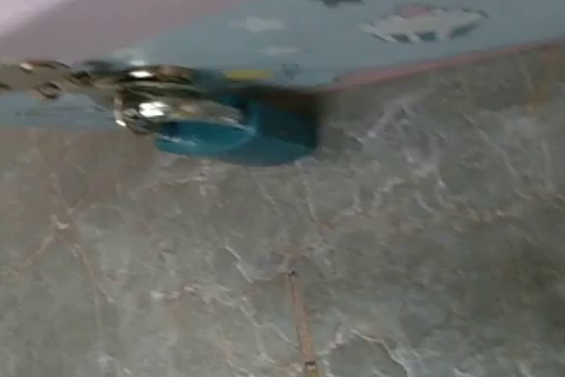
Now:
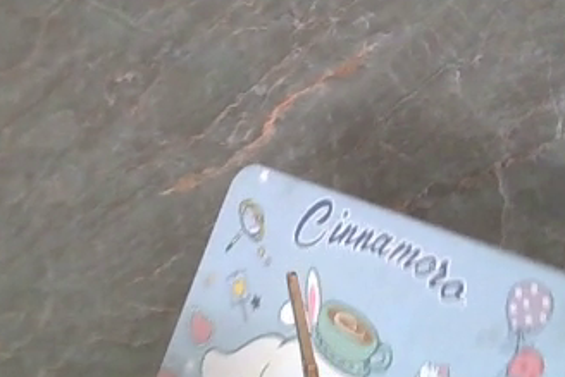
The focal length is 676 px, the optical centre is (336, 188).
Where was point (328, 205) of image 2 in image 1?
out of view
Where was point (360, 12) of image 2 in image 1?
out of view
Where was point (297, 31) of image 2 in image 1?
out of view
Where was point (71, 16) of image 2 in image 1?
out of view
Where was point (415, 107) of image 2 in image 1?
out of view
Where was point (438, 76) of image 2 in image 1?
out of view
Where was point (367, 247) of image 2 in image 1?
out of view
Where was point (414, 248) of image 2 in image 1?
out of view
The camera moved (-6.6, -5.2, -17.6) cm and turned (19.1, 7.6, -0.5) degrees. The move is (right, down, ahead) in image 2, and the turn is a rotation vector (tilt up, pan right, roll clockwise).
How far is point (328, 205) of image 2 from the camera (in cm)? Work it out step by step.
Same point in image 1: out of view, so can't triangulate
Depth by eye: about 27.9 cm
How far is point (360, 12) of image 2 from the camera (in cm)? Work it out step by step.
Same point in image 1: out of view, so can't triangulate
Depth by eye: about 39.8 cm
